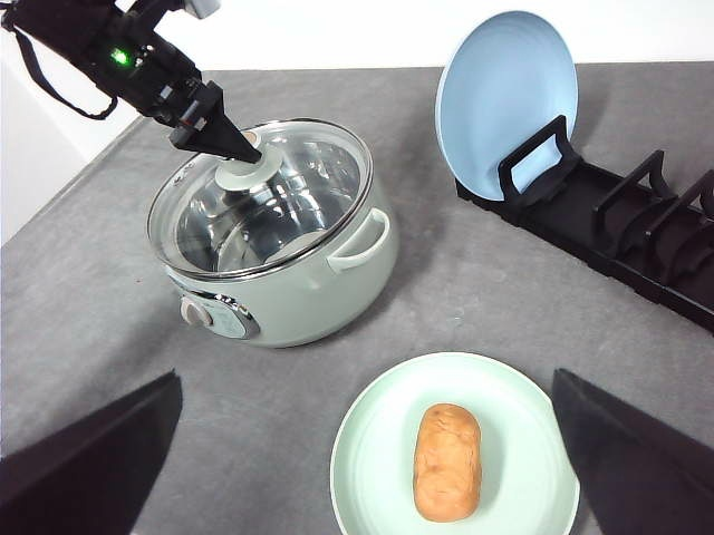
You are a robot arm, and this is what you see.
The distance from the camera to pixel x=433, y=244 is 0.60 m.
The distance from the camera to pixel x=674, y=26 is 0.67 m.
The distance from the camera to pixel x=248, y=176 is 0.49 m.
